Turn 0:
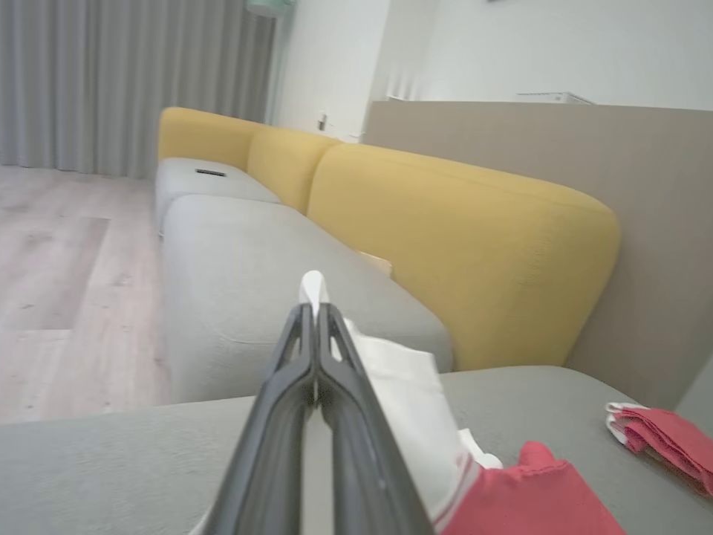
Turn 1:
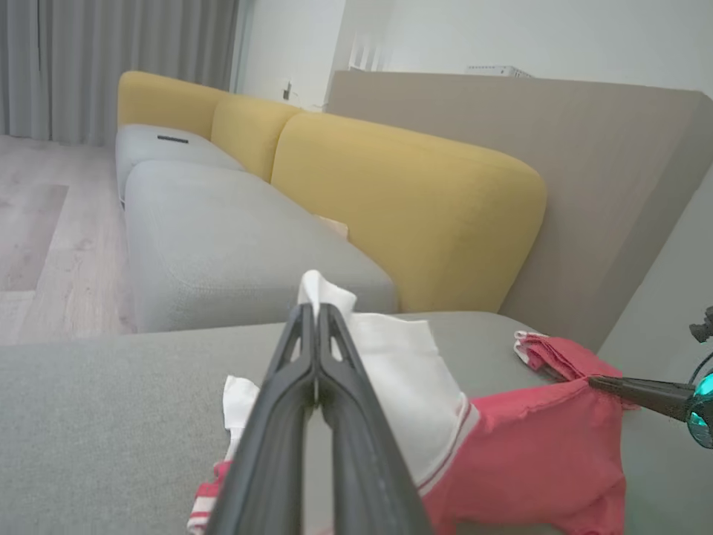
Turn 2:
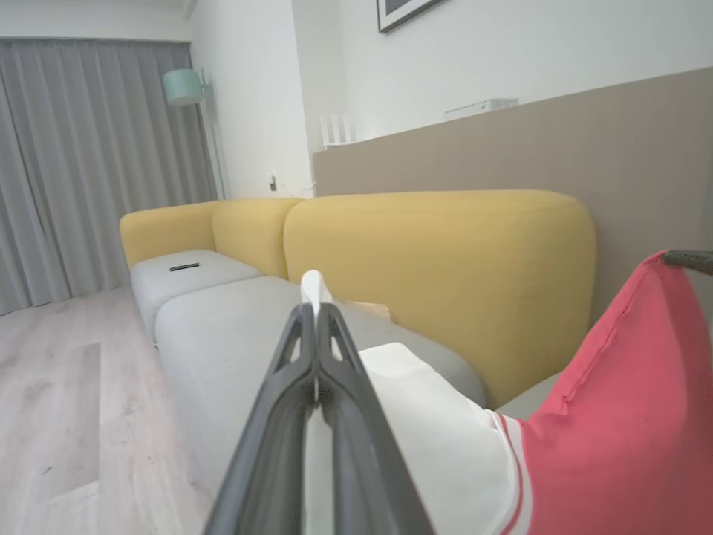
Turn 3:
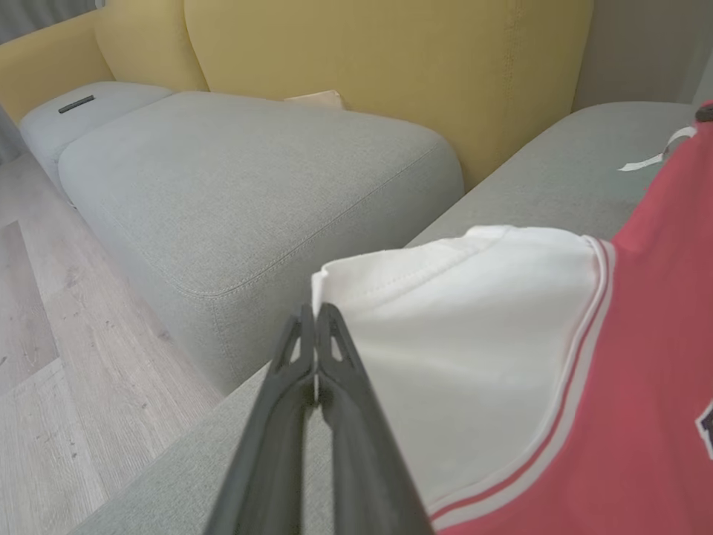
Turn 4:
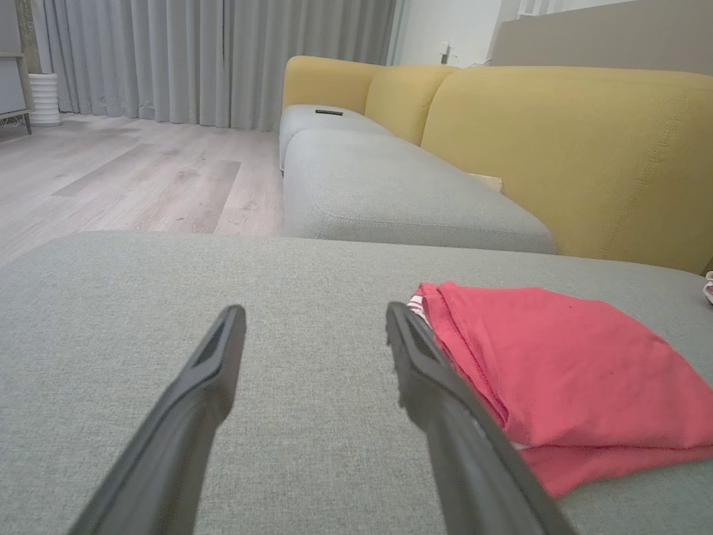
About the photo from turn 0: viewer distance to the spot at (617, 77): 1.19 m
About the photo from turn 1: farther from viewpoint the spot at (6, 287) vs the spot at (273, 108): the spot at (273, 108)
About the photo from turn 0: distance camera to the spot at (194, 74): 3.08 m
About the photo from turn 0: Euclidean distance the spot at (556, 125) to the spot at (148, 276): 1.50 m
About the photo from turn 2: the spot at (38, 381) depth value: 1.47 m
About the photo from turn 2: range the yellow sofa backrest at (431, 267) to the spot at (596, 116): 0.49 m
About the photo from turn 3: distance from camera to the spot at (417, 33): 0.66 m
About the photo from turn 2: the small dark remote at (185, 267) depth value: 1.83 m
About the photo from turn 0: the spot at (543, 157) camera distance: 1.08 m
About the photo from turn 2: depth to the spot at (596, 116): 0.87 m
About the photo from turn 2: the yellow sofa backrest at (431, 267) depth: 0.94 m
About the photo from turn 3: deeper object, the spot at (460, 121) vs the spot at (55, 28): the spot at (55, 28)
